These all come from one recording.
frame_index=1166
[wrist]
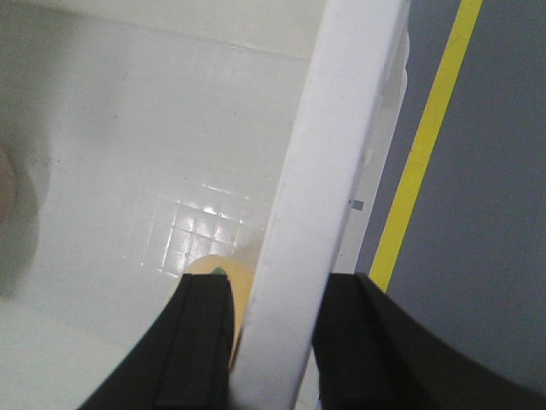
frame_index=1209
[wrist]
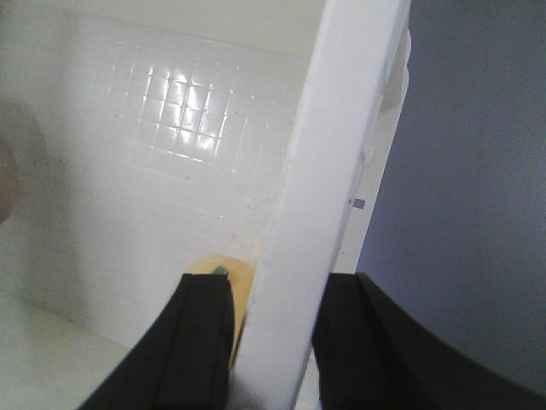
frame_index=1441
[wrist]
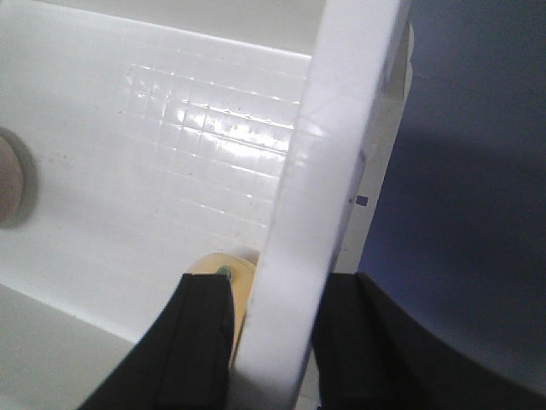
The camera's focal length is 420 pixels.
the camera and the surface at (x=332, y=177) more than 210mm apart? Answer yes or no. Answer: no
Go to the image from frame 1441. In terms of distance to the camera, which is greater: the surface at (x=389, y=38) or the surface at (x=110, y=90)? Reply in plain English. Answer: It would be the surface at (x=110, y=90).
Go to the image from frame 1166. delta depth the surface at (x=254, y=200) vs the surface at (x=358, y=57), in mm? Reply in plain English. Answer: Roughly 241mm.
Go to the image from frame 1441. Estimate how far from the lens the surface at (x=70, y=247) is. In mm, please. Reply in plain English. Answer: Looks like 376mm.
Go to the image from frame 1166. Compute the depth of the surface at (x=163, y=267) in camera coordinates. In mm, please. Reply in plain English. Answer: 334mm or so.
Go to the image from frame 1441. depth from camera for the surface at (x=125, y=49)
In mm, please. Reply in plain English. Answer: Depth: 350mm.
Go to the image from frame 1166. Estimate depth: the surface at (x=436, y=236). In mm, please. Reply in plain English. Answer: Somewhere near 1045mm.
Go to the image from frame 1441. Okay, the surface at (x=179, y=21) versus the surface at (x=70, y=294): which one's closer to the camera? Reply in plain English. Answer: The surface at (x=179, y=21) is closer.
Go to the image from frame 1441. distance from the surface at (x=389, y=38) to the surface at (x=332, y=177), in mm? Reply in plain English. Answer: Somewhere around 29mm.
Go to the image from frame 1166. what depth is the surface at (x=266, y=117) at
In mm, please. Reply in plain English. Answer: Somewhere near 327mm.
